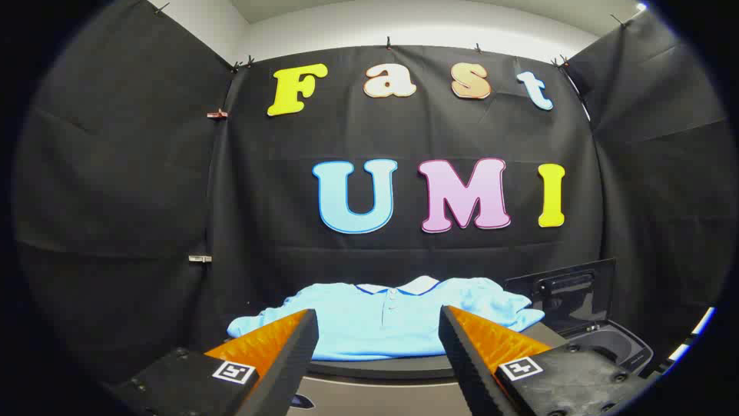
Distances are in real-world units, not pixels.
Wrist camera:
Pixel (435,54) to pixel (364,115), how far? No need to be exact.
58 centimeters
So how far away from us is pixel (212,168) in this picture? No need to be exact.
97 centimeters
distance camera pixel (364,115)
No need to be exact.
99 centimeters
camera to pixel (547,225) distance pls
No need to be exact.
86 centimeters
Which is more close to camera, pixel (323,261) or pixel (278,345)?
pixel (278,345)
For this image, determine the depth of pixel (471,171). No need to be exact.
93 centimeters
